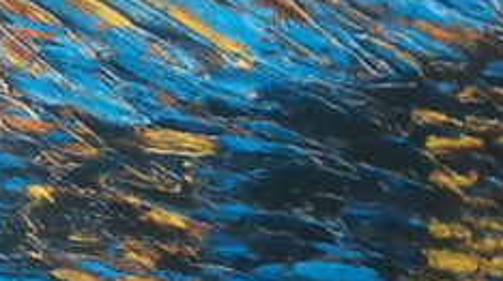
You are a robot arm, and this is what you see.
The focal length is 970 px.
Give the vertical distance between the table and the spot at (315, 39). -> roughly 0.0 centimeters
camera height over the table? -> roughly 41.8 centimeters
